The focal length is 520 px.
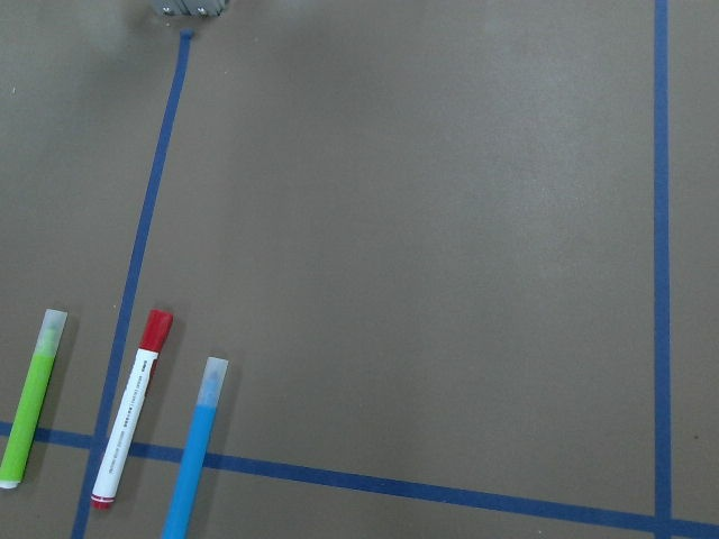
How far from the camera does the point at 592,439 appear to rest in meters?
0.348

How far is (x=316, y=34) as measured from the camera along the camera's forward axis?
45.4cm

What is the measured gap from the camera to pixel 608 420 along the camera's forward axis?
0.350 m

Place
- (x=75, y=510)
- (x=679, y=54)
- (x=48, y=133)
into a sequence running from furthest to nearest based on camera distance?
(x=48, y=133)
(x=679, y=54)
(x=75, y=510)

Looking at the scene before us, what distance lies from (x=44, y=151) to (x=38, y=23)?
14.1cm

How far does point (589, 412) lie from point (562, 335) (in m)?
0.055

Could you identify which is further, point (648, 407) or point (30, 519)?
point (30, 519)

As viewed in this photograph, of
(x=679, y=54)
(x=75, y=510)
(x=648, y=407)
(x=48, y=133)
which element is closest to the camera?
(x=648, y=407)

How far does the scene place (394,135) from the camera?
421mm

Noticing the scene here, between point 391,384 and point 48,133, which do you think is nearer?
point 391,384

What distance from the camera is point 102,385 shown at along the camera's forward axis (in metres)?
0.399

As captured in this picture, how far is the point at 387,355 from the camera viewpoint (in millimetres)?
378

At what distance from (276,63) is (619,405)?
38.2 cm

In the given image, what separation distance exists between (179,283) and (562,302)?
292 mm

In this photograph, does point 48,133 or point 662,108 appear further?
point 48,133

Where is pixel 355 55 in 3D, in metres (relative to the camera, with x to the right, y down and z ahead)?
(-0.004, -0.182, 0.444)

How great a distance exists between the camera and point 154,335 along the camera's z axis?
0.393m

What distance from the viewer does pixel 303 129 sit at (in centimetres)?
43.3

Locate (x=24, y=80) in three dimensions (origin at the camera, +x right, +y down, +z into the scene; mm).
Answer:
(-313, -175, 481)

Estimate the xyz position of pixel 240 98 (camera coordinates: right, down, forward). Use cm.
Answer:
(-10.3, -14.6, 44.7)

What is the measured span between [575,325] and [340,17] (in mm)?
323

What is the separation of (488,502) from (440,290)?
0.148 metres

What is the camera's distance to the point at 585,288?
0.374m
